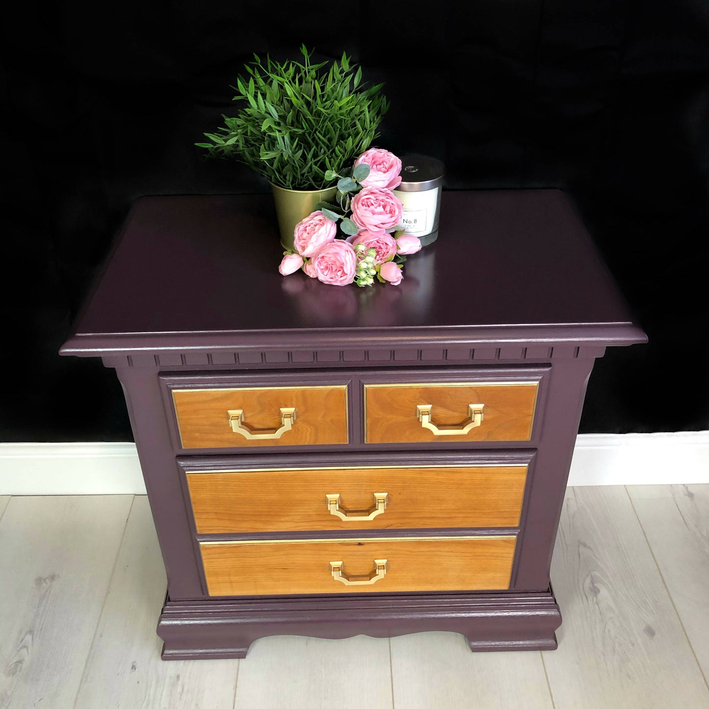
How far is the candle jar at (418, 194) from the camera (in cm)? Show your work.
Edges: (432, 157), (422, 245)
Real span: about 14.9 cm
Apparent span = sqrt((432 - 422)^2 + (245 - 157)^2) = 89 px
Focal length: about 710 px
Distance from the camera = focal length * real span / apparent span = 710 * 14.9 / 89 = 118.9 cm
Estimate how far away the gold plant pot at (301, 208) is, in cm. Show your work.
Edges: (292, 189), (292, 249)
Real span: about 9.7 cm
Apparent span = 249 - 189 = 60 px
Distance from the camera = focal length * real span / apparent span = 710 * 9.7 / 60 = 114.8 cm
